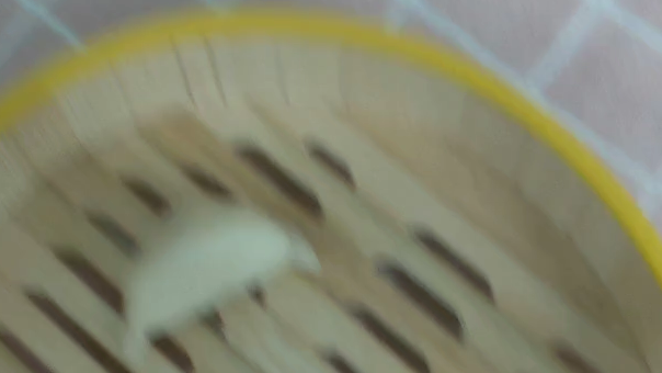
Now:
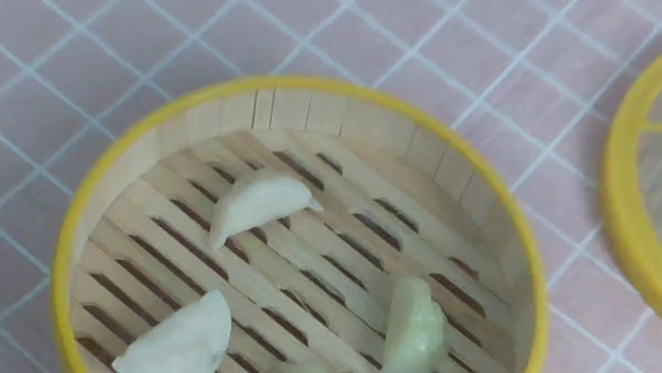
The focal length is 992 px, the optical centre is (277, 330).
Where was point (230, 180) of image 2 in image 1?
[157, 209]
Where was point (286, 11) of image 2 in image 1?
out of view
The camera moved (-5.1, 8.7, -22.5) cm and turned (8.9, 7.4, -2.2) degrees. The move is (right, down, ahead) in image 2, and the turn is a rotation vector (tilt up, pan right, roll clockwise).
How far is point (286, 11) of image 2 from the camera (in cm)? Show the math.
In image 1: out of view, so can't triangulate
Depth: about 56.9 cm
